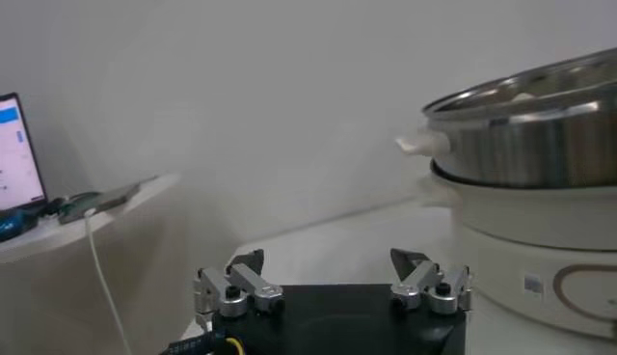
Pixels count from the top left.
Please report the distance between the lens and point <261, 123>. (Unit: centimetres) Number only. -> 70.1
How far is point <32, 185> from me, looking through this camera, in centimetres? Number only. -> 66.5
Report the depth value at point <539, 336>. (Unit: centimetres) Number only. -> 29.2
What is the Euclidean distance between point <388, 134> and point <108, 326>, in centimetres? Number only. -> 91.8
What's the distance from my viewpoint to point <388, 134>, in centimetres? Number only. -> 68.7
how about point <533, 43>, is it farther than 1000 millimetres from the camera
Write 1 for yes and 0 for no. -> 0
